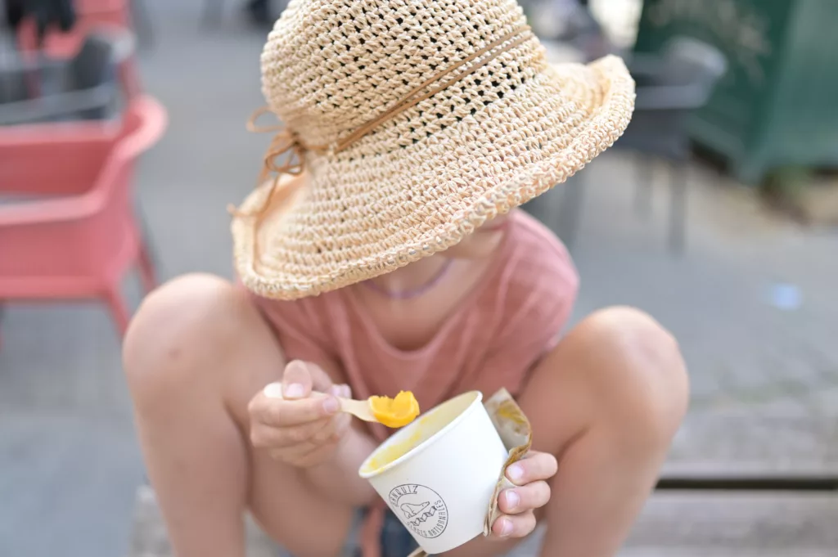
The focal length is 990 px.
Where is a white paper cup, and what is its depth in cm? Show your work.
Pixel: (441, 473)
Edges: (416, 538), (473, 391)
Apparent size = √((473 − 416)² + (538 − 391)²) = 158 px
Actual size ≈ 9.3 cm
Depth = focal length × actual size / apparent size = 990 × 9.3 / 158 = 58.3 cm
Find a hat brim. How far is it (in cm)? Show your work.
Pixel: (430, 183)
Edges: (239, 271), (631, 93)
Apparent size = √((631 − 239)² + (271 − 93)²) = 431 px
Actual size ≈ 26.8 cm
Depth = focal length × actual size / apparent size = 990 × 26.8 / 431 = 61.6 cm
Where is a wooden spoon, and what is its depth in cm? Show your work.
Pixel: (369, 406)
Edges: (265, 391), (417, 413)
Apparent size = √((417 − 265)² + (413 − 391)²) = 154 px
Actual size ≈ 9.3 cm
Depth = focal length × actual size / apparent size = 990 × 9.3 / 154 = 59.8 cm
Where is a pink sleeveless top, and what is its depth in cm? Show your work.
Pixel: (464, 336)
Edges: (288, 358), (574, 298)
Apparent size = √((574 − 288)² + (358 − 298)²) = 292 px
Actual size ≈ 21.5 cm
Depth = focal length × actual size / apparent size = 990 × 21.5 / 292 = 72.9 cm
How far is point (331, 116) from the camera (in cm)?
61.6
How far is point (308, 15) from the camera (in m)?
0.603
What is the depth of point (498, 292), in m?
0.722
